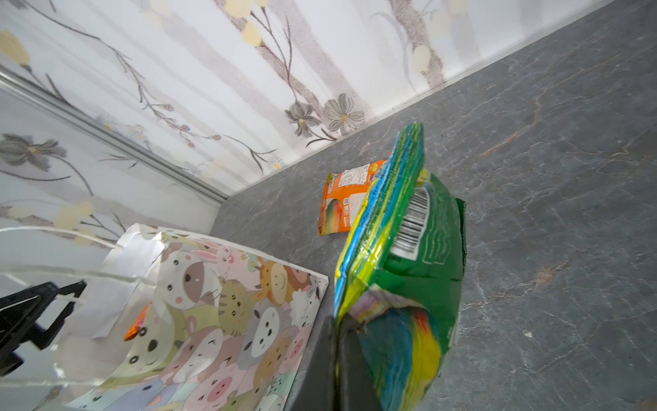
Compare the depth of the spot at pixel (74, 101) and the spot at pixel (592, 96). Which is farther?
spot at pixel (74, 101)
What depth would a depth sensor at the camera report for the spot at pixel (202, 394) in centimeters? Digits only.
22.8
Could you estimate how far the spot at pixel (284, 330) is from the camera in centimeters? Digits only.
30.6
